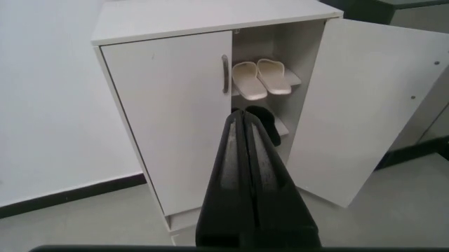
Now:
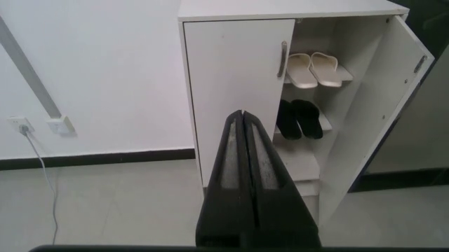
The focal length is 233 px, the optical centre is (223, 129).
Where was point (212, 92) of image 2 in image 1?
[153, 118]
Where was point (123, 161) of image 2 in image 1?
[69, 199]
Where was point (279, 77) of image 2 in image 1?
[225, 92]
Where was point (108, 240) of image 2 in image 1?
out of view
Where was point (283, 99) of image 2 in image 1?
[236, 107]
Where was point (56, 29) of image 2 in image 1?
out of view
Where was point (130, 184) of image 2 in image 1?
[81, 225]
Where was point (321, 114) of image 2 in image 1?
[277, 119]
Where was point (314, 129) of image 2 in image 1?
[272, 136]
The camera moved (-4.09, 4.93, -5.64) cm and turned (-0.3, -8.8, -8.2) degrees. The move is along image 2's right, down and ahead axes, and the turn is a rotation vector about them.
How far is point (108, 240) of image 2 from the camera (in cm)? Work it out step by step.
Same point in image 1: out of view, so can't triangulate
Estimated depth ≈ 84.2 cm
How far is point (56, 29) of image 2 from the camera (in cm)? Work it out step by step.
Same point in image 1: out of view, so can't triangulate
Estimated depth ≈ 69.7 cm
